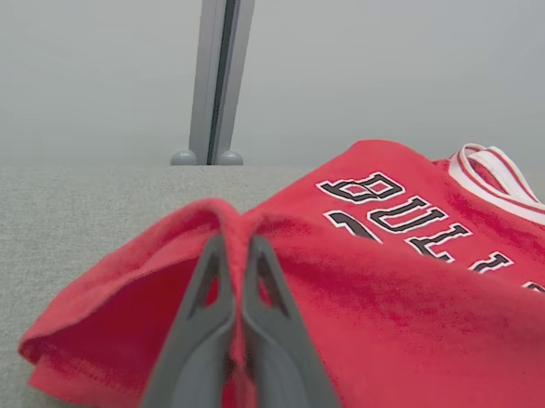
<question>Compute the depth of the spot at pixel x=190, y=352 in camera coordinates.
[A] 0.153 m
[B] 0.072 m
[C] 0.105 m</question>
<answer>B</answer>
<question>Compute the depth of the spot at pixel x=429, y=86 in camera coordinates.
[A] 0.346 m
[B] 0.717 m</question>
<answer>B</answer>
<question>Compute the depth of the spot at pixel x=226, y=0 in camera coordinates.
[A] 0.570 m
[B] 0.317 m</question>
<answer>A</answer>
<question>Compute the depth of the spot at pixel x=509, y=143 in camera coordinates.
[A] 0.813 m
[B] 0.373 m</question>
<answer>A</answer>
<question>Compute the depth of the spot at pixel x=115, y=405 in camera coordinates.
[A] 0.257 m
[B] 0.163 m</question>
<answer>B</answer>
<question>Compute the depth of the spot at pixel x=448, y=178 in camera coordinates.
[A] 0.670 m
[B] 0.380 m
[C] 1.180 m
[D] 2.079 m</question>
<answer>B</answer>
